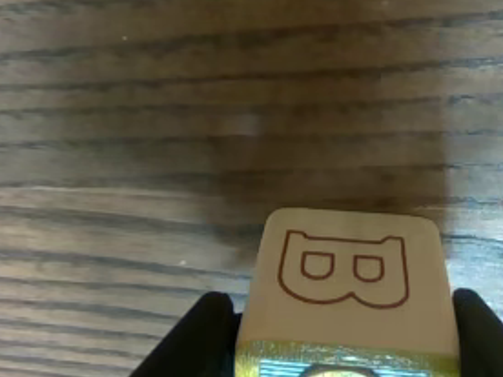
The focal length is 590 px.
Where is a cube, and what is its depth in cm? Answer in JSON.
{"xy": [349, 345], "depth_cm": 7.6}
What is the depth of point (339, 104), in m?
0.094
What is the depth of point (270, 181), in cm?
10.1
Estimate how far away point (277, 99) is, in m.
0.095
